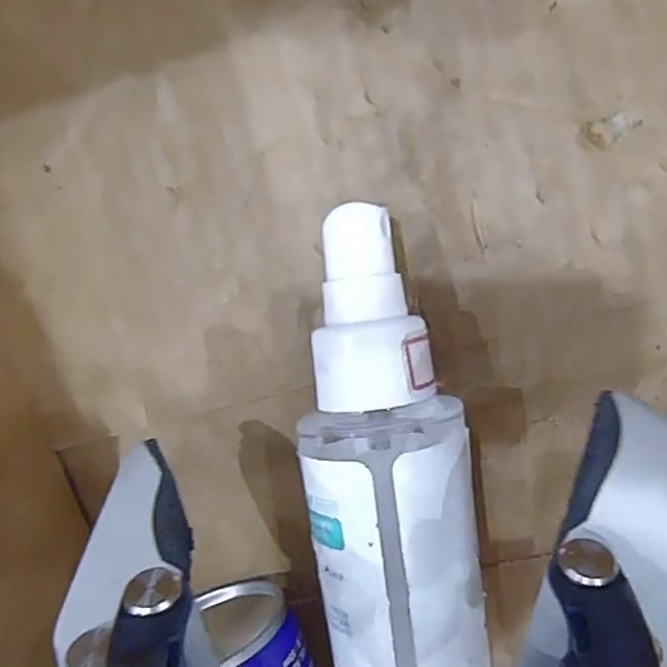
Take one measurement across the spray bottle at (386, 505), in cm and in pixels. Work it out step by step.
Physical size ≈ 3.6 cm
Endpoints: (310, 516), (471, 493)
Apparent size = √((471 − 310)² + (516 − 493)²) = 163 px
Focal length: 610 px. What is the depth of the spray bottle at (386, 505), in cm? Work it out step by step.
Distance = focal length × physical size / apparent size = 610 × 3.6 / 163 = 13.5 cm
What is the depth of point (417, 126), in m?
0.145
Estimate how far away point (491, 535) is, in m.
0.173
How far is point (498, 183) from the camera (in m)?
0.146
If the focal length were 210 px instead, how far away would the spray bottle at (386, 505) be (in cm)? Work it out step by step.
Distance = focal length × physical size / apparent size = 210 × 3.6 / 163 = 4.6 cm
